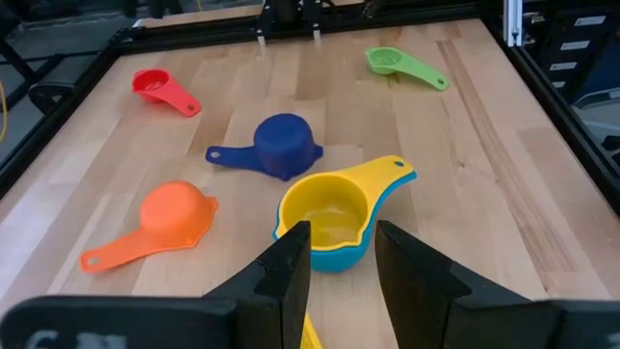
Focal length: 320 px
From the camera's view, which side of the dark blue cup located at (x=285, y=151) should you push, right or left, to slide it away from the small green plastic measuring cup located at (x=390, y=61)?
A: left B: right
B
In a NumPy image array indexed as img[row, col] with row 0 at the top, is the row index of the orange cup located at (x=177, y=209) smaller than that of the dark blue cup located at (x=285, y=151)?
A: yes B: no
B
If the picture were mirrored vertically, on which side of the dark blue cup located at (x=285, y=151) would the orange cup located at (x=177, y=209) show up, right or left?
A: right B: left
B
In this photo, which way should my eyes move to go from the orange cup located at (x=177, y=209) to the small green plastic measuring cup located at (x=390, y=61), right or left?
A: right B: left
A
